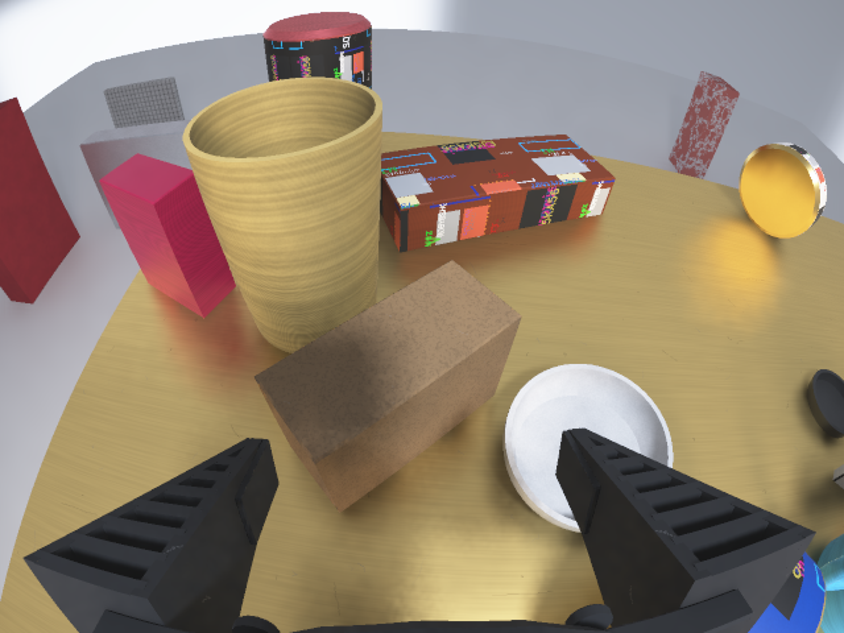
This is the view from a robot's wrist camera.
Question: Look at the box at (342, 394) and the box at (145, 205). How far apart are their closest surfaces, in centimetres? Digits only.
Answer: 9

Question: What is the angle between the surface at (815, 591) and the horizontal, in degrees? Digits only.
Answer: 21

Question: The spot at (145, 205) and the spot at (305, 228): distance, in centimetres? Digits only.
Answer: 9

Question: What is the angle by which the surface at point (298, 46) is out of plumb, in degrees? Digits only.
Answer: 1

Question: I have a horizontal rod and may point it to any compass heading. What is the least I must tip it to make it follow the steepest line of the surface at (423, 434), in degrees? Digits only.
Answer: 90

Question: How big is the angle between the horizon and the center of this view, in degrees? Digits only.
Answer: 50

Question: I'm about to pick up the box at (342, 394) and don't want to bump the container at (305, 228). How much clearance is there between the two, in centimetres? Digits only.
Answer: 3

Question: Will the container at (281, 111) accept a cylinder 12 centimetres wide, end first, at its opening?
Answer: No

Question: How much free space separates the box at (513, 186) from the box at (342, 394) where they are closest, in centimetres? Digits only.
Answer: 7

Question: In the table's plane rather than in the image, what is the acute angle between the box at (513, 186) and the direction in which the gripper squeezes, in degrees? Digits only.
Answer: 18

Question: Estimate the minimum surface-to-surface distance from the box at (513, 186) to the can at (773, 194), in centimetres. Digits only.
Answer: 16

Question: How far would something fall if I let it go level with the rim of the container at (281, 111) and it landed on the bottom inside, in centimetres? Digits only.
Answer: 11

